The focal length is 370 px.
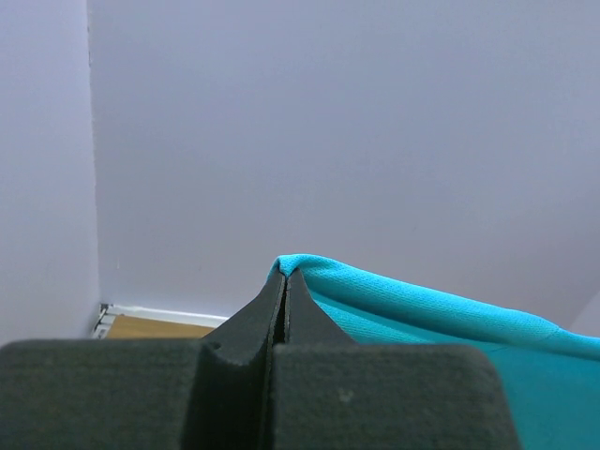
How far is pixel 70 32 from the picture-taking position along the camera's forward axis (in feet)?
1.74

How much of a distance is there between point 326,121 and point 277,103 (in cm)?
9.6

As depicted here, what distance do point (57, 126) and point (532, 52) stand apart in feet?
2.57

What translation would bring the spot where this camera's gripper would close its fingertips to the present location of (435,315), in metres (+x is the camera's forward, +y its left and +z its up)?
(0.001, -0.061, -0.017)

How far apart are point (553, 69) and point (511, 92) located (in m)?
0.08

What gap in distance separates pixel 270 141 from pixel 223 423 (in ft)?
2.20

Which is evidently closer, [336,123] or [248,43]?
[248,43]

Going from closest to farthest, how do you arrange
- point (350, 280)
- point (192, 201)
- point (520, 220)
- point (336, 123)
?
1. point (350, 280)
2. point (336, 123)
3. point (192, 201)
4. point (520, 220)

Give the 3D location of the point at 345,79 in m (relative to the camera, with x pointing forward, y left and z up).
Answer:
(0.640, -0.075, 0.263)

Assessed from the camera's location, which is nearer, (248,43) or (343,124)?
(248,43)

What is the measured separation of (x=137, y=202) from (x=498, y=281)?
0.84 metres

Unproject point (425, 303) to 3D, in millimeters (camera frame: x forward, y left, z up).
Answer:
(150, -50, -30)

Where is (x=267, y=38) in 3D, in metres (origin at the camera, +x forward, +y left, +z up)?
(0.603, 0.057, 0.315)

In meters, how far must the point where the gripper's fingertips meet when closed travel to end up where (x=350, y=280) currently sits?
0.03

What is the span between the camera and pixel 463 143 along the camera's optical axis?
2.332ft

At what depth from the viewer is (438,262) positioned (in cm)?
84.7

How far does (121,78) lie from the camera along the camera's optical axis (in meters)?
0.62

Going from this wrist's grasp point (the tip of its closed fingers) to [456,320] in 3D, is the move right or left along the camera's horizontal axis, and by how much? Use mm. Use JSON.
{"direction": "right", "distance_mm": 70}

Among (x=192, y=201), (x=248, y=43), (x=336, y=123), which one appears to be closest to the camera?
(x=248, y=43)

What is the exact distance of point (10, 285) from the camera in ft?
1.59

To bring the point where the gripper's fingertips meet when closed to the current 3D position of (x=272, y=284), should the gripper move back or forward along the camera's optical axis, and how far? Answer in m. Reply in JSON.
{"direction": "back", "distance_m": 0.027}

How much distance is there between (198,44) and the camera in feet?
1.97

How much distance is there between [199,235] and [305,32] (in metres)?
0.44

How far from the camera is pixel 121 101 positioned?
0.64 meters

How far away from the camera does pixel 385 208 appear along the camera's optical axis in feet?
2.53

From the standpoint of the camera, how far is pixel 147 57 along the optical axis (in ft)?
1.99

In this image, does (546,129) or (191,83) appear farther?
(546,129)
